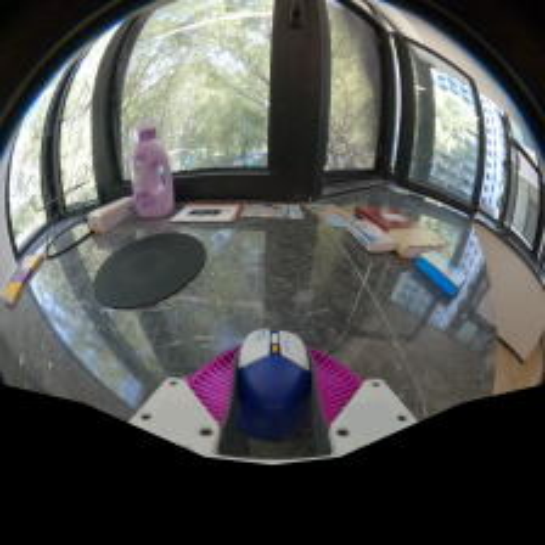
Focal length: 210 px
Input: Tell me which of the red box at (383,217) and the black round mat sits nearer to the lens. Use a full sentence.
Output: Of the red box at (383,217) and the black round mat, the shallower in depth is the black round mat.
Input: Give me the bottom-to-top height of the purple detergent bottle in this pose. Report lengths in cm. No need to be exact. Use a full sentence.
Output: In this pose, the height of the purple detergent bottle is 25 centimetres.
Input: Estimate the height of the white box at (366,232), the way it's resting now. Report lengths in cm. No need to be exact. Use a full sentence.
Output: In this pose, the height of the white box at (366,232) is 2 centimetres.
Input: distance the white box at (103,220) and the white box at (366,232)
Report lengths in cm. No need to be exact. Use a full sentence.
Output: The distance separating the white box at (103,220) and the white box at (366,232) is roughly 65 centimetres.
